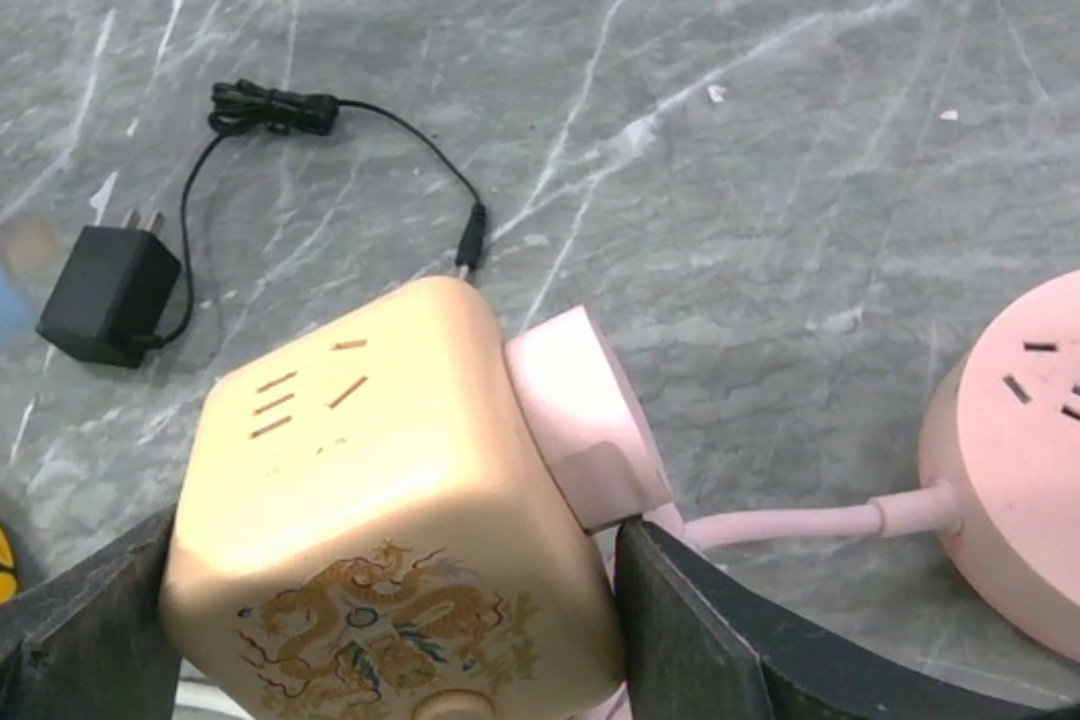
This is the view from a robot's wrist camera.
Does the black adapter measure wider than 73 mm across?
No
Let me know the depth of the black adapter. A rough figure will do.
328 mm
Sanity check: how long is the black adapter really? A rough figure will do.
58 mm
